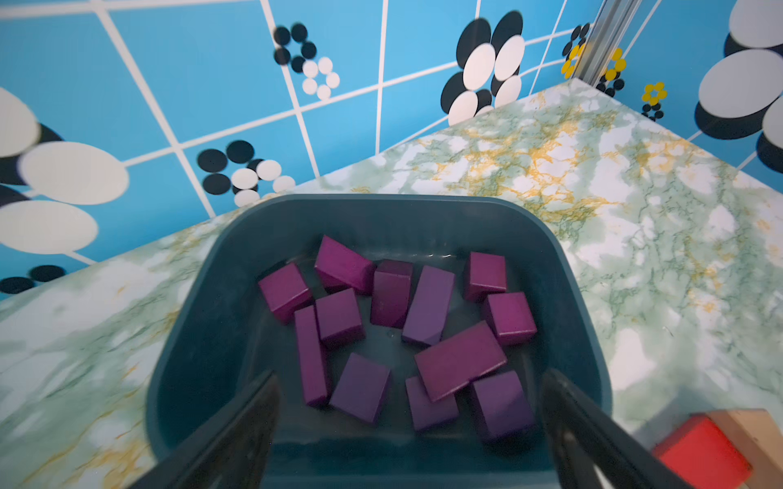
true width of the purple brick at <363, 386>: 3cm.
